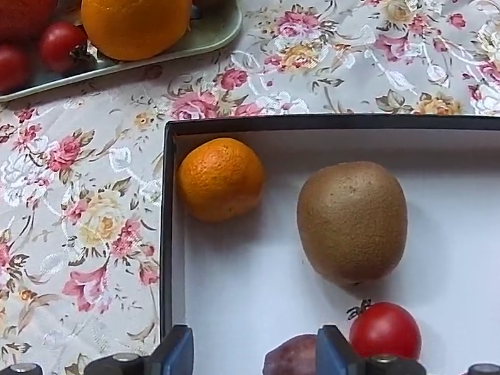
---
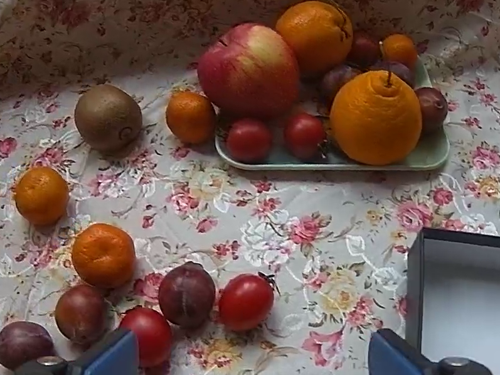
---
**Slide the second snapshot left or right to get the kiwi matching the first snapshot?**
Right.

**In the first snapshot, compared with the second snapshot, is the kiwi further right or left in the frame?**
Right.

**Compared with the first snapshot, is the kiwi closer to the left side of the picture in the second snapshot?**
Yes.

